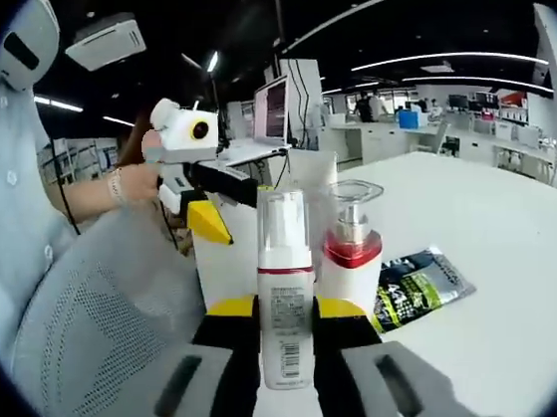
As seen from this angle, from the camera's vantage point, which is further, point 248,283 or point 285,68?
point 285,68

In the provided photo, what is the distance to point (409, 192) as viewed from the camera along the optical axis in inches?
19.26

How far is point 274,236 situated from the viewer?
0.329ft

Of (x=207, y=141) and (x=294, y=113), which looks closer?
(x=207, y=141)

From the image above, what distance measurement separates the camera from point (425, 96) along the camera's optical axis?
3.696 metres

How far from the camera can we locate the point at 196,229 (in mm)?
164

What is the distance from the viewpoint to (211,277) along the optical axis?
1.043 feet

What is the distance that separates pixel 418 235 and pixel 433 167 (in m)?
0.543

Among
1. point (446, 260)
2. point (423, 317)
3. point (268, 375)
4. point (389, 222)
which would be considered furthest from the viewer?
point (389, 222)

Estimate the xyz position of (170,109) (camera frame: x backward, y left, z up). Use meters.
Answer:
(-0.204, 0.128, 0.114)

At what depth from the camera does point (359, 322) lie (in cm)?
7.6

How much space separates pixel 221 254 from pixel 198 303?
11.9 centimetres

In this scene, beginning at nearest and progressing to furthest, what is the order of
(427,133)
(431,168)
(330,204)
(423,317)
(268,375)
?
(268,375), (330,204), (423,317), (431,168), (427,133)

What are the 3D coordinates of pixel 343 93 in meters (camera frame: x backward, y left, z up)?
(-4.656, -1.652, 2.991)

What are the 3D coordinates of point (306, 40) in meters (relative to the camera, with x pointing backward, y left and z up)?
(-3.109, -0.505, 3.295)

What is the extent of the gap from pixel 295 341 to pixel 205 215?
11.3cm

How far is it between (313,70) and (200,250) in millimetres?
4817

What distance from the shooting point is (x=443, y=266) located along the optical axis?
0.229 m

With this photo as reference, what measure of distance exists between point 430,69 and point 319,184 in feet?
19.319

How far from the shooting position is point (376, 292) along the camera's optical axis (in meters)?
0.152

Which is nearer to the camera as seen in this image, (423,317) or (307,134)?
(423,317)

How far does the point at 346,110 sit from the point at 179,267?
18.209ft

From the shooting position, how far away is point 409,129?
2149 mm
